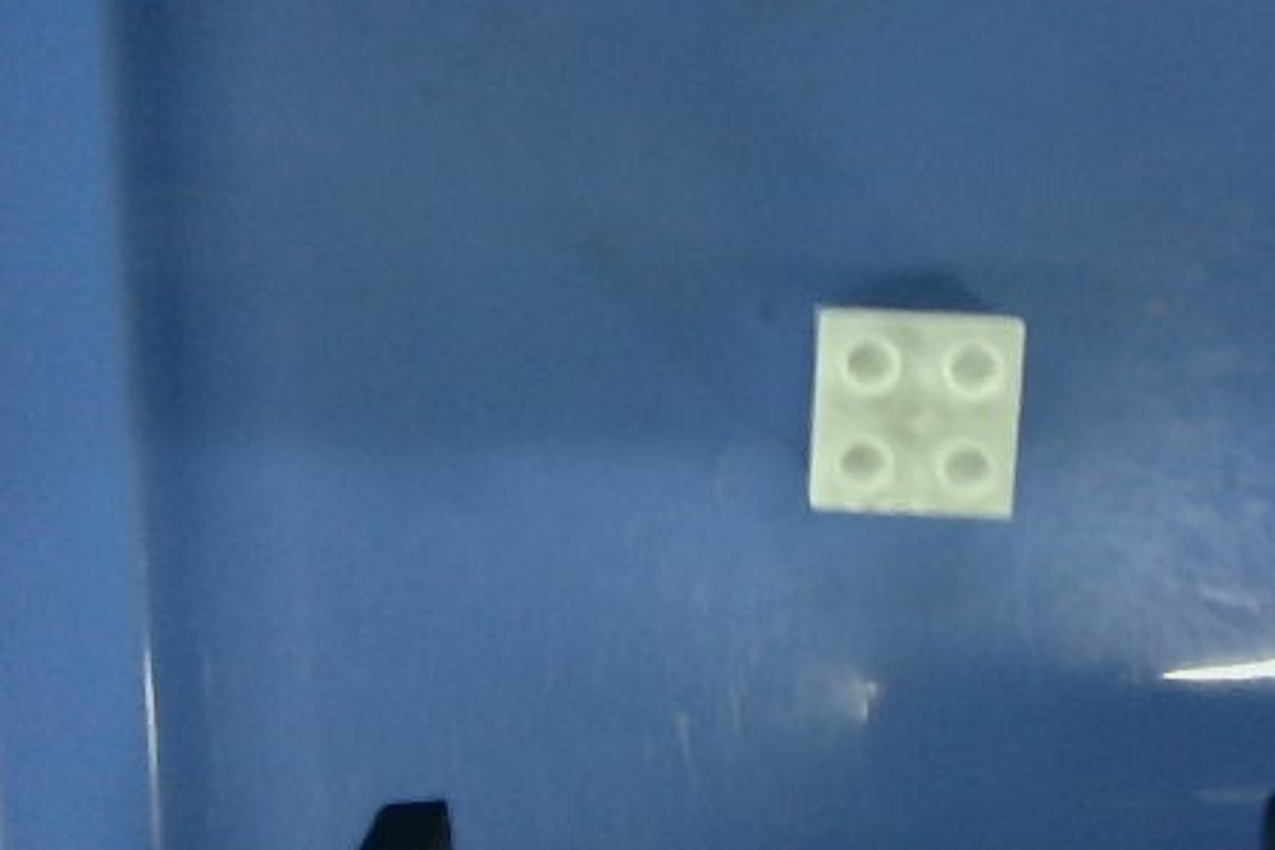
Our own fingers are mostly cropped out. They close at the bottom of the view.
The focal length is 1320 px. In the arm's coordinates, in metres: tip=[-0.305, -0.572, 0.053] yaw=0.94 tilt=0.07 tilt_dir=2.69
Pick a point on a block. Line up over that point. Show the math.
Block: pixel (914, 409)
Where the gripper would land: (840, 656)
Error right in the picture: about 0.011 m
Error up in the picture: about 0.045 m
Picture right, in the arm's axes = (cos(yaw), sin(yaw)) = (cos(0.94), sin(0.94)) = (0.590, 0.808)
Picture up, in the arm's axes = (-sin(yaw), cos(yaw)) = (-0.808, 0.590)
Move = error right * picture right + error up * picture up = 0.011 * (0.590, 0.808) + 0.045 * (-0.808, 0.590) = (-0.030, 0.035) m
Goal = tip + move = (-0.305, -0.572) + (-0.030, 0.035) = (-0.335, -0.537) m
Length of the move = sqrt((-0.030)^2 + 0.035^2) = 0.046 m
Lined up to begin with (within 0.02 m)? 0.046 >= 0.02, so no
